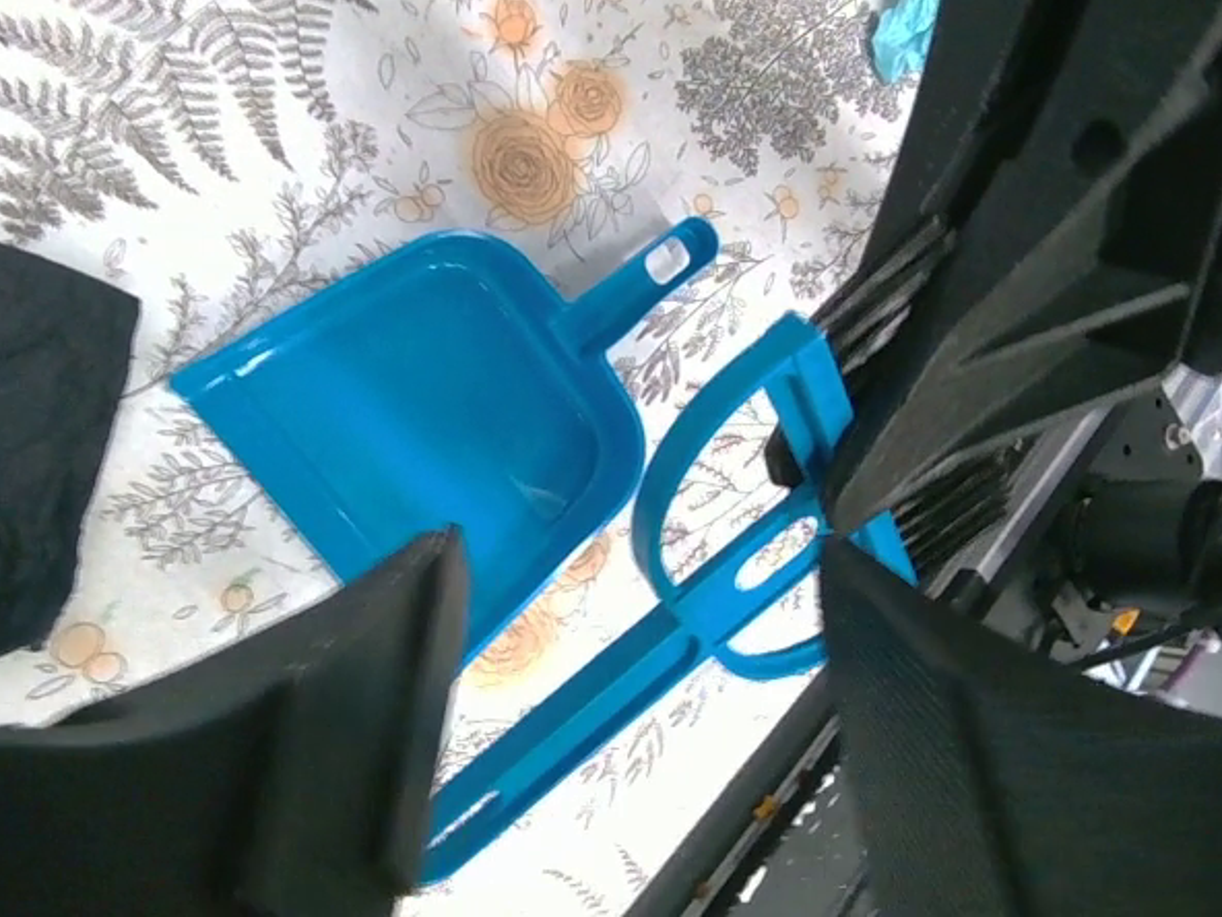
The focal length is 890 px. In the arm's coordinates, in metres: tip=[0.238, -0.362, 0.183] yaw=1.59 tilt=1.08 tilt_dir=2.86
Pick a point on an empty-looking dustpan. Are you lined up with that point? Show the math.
Empty-looking dustpan: pixel (422, 409)
Going straight down, the gripper lands at: (398, 544)
Gap right in the picture: about 0.006 m
Gap up in the picture: about 0.046 m
Picture right, in the arm's axes = (cos(yaw), sin(yaw)) = (cos(1.59), sin(1.59)) = (-0.019, 1.000)
Picture up, in the arm's axes = (-sin(yaw), cos(yaw)) = (-1.000, -0.019)
Move = gap right * picture right + gap up * picture up = 0.006 * (-0.019, 1.000) + 0.046 * (-1.000, -0.019) = (-0.046, 0.005) m
New position = tip + move = (0.238, -0.362) + (-0.046, 0.005) = (0.192, -0.357) m
Distance to move = sqrt((-0.046)^2 + 0.005^2) = 0.046 m
Lined up (within 0.02 m)? 0.046 >= 0.02, so no
